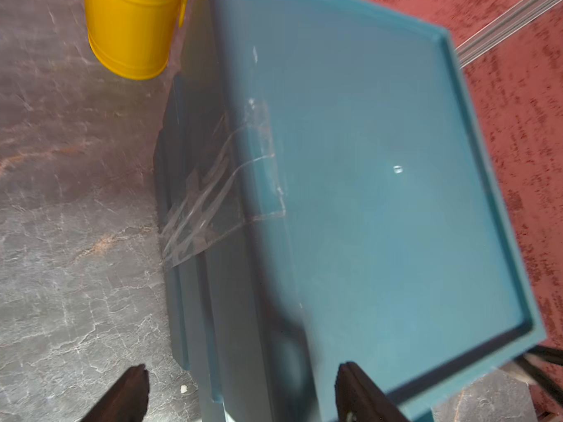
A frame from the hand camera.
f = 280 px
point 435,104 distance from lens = 7.8 inches
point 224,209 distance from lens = 5.0 inches
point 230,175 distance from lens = 4.6 inches
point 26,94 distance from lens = 10.0 inches
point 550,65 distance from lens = 24.7 inches
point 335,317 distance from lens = 4.5 inches
